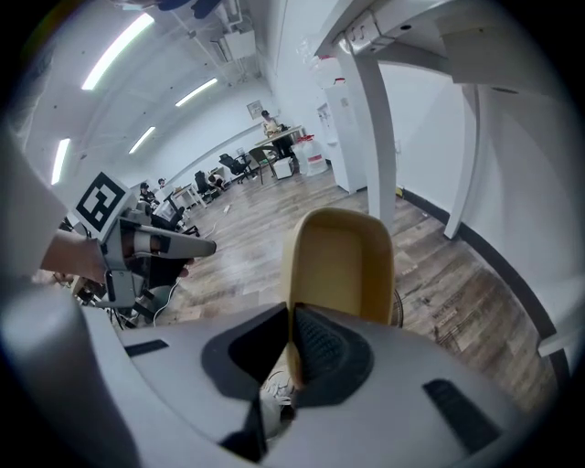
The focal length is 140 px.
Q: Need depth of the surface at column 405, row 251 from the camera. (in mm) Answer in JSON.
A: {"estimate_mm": 568}
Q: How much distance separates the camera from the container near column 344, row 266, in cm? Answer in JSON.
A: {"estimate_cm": 14.1}
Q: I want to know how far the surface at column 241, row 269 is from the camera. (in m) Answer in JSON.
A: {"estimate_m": 0.913}
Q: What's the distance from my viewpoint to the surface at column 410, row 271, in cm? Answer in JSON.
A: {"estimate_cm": 49.3}
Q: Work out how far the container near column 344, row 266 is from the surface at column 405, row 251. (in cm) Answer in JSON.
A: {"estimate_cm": 63.8}
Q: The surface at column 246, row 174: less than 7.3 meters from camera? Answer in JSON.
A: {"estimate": true}
